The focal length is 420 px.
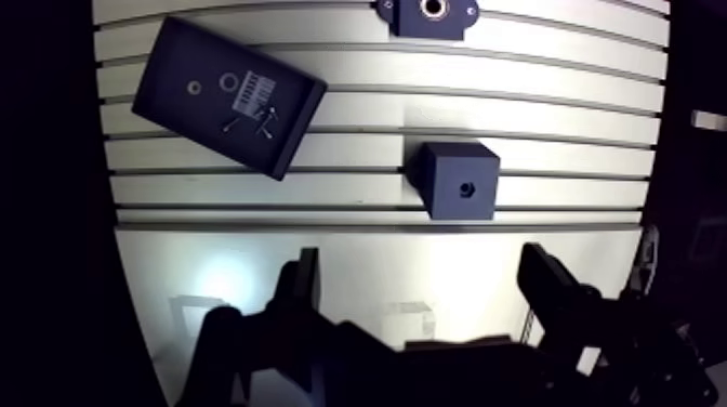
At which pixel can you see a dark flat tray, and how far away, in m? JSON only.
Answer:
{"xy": [173, 106], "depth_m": 0.469}

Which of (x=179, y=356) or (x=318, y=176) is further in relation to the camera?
(x=179, y=356)

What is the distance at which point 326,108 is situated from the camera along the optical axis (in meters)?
0.482

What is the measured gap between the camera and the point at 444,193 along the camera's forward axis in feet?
1.469

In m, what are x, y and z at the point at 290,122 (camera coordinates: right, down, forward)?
(-0.067, -0.100, 0.480)

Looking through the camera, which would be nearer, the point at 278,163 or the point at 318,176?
the point at 278,163

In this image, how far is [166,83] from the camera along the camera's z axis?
0.459m

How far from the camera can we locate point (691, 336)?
1728 millimetres

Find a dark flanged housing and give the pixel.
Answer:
[430,13]

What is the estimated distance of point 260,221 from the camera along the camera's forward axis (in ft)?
1.760

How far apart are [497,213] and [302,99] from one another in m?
0.294

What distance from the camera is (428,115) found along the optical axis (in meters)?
0.486

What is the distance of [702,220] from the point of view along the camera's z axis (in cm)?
161.5

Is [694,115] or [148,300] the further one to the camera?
[694,115]

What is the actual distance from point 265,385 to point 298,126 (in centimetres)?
44.1

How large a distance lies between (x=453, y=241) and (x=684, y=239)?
197.8cm

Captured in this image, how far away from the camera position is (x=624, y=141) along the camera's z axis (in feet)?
1.618

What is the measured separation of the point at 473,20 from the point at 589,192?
0.294 m

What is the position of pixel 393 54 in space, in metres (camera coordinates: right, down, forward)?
(0.053, -0.177, 0.457)

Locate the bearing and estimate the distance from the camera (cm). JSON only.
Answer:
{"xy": [229, 82], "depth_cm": 46.0}

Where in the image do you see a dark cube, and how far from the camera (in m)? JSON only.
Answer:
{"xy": [460, 181], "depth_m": 0.443}
